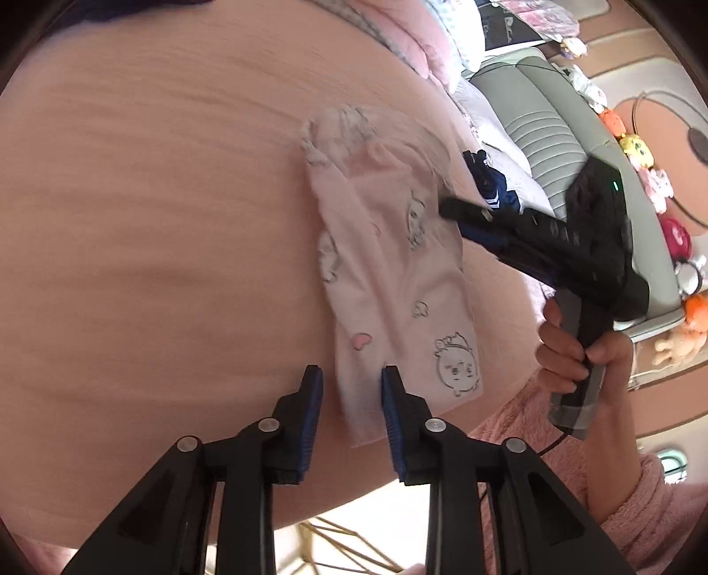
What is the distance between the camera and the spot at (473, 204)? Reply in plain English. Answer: From where the picture was taken, the spot at (473, 204) is about 0.186 m away.
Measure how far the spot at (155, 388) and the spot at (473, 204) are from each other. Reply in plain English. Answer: The straight-line distance between the spot at (155, 388) and the spot at (473, 204) is 0.232 m.
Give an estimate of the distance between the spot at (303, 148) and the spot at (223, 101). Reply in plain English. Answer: The vector from the spot at (303, 148) to the spot at (223, 101) has a length of 0.083 m.
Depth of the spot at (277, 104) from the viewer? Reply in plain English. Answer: The distance between the lens and the spot at (277, 104) is 0.190 m.
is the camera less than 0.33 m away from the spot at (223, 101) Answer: Yes.
